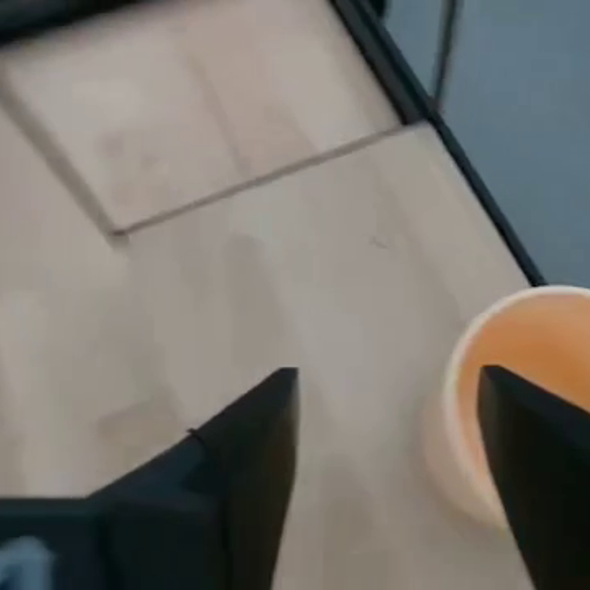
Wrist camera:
If the arm jogs its gripper a bit to the right in the camera image, does that move it away from or toward the tan mug?
a: toward
b: away from
Answer: a
A puck slides from the tan mug horizontally toward the left border of the image. Will it go over the image's central vertical line?
a: no
b: yes
Answer: b
